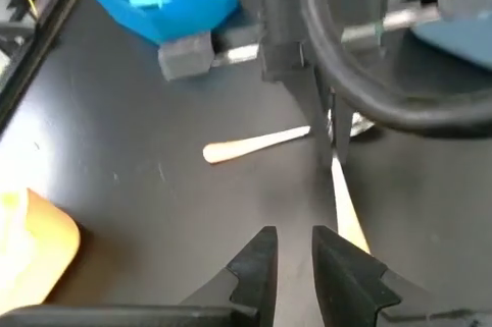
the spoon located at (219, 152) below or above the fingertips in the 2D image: above
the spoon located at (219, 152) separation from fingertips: 21 cm
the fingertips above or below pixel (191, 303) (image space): above
